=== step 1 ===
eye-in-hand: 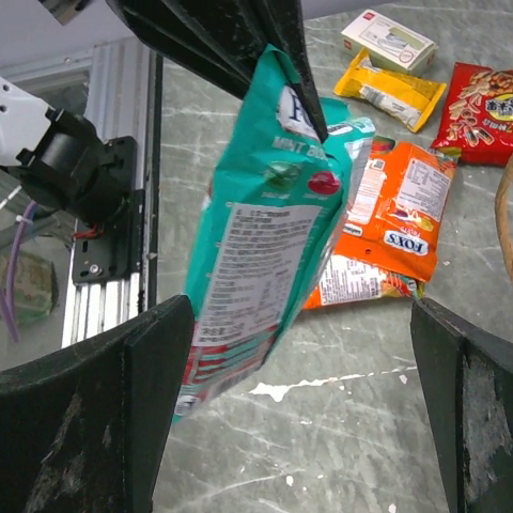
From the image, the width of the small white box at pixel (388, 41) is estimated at 6.3cm.
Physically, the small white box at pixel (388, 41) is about 11.8cm in length.
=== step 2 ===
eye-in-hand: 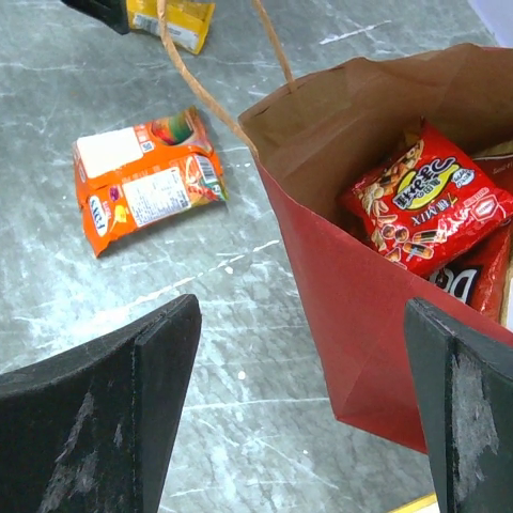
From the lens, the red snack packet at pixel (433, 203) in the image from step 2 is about 31.7cm away.
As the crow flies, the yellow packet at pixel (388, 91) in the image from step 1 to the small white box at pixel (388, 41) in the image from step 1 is 7.1cm.
